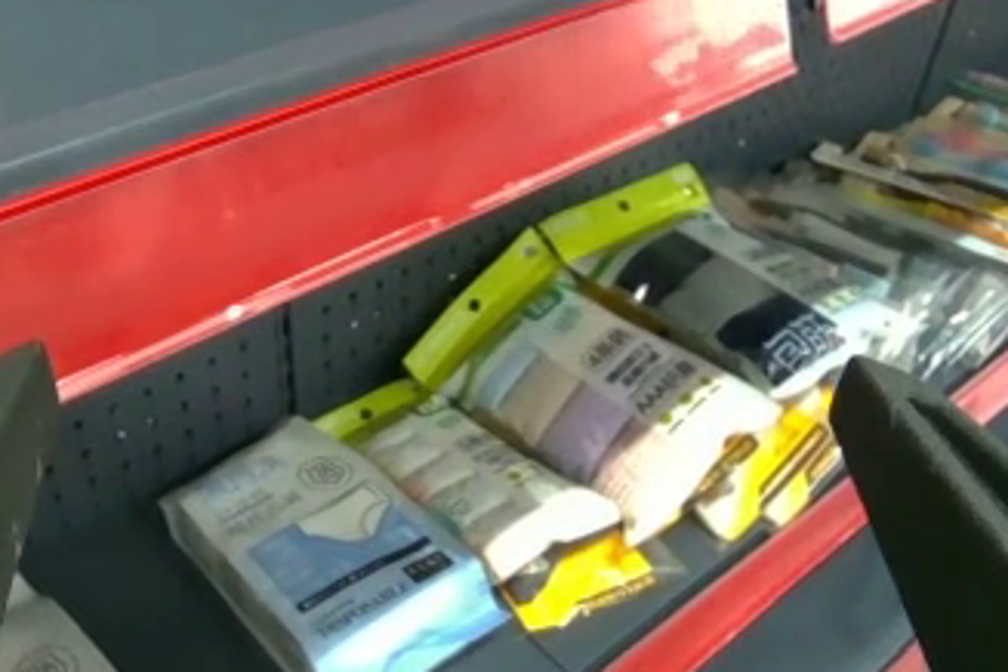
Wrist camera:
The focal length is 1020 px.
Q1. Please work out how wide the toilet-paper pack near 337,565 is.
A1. 12.8 centimeters

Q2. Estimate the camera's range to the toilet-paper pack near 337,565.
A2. 61.1 centimeters

